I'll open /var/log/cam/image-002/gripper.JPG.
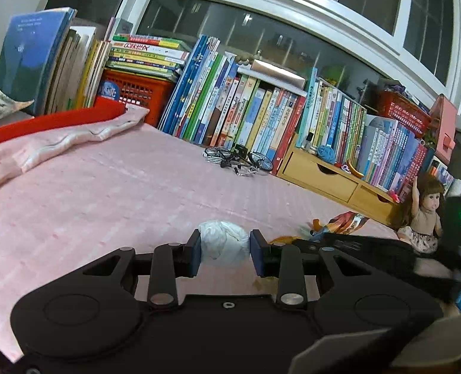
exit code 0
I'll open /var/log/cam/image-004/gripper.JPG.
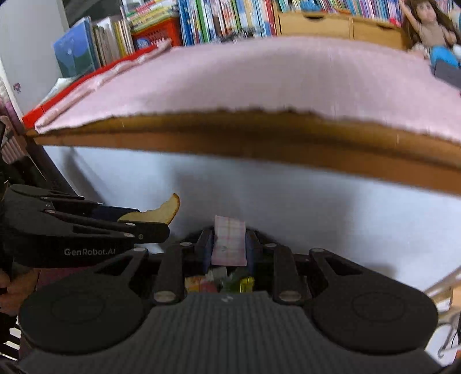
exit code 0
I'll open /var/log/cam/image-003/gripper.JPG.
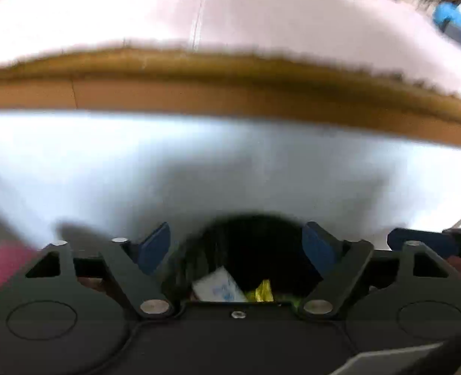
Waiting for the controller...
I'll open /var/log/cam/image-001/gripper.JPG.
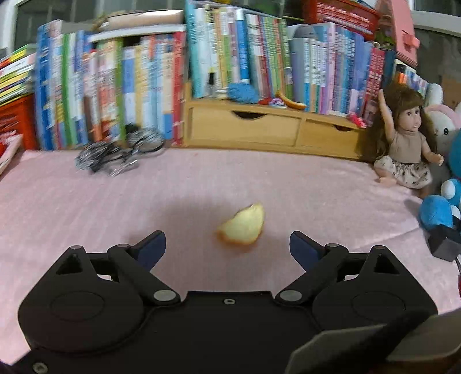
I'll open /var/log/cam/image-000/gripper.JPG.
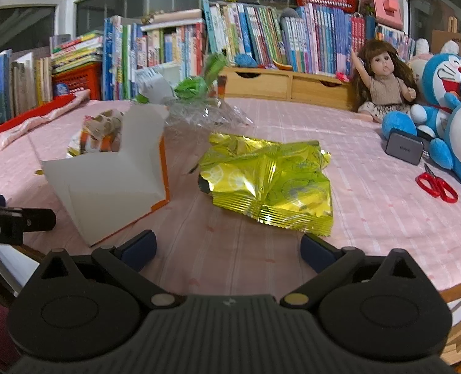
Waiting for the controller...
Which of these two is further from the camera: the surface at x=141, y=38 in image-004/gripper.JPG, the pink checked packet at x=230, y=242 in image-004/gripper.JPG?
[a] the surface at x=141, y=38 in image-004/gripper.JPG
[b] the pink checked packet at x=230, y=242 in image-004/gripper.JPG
a
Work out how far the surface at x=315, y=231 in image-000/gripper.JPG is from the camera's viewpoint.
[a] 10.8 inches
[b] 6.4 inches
b
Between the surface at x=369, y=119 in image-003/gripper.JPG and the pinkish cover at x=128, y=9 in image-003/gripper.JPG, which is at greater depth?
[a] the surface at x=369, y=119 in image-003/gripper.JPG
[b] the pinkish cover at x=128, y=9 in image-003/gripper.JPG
a
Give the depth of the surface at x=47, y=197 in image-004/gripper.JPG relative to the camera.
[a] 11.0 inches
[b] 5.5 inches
b
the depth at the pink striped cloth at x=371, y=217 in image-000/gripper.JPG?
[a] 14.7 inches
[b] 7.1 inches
b
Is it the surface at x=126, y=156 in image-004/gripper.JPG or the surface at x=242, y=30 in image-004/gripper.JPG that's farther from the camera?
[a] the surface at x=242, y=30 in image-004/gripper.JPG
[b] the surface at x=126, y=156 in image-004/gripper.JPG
a
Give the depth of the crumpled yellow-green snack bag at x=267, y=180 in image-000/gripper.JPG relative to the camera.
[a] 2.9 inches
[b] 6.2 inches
b
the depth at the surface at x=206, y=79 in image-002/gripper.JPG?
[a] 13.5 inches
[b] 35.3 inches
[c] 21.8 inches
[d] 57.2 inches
c
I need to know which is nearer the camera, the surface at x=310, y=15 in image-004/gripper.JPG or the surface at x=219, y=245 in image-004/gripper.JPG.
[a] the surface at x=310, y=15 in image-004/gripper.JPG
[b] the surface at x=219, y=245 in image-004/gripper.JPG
b
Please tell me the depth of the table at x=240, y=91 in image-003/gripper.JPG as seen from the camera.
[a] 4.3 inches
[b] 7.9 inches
b
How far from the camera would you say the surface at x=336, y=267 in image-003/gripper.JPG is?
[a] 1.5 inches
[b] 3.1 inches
b
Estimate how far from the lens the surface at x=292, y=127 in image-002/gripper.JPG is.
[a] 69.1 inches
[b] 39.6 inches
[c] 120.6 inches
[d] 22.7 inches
d
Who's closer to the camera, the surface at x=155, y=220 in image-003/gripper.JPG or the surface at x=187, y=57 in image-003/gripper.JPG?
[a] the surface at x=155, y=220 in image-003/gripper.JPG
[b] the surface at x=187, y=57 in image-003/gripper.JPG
b
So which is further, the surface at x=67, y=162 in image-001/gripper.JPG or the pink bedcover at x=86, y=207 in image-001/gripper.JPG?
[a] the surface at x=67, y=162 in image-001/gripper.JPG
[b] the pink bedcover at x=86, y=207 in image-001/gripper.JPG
a
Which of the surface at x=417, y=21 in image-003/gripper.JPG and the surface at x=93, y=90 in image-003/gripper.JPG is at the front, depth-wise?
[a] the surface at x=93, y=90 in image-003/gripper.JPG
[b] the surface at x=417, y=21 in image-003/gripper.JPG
a
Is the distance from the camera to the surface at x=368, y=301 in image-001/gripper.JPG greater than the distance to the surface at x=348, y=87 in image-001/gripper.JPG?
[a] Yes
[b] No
b
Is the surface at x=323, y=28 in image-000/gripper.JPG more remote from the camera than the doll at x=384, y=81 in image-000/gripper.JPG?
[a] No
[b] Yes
b
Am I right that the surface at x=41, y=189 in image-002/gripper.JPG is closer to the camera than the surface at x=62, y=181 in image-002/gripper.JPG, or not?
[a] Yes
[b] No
a
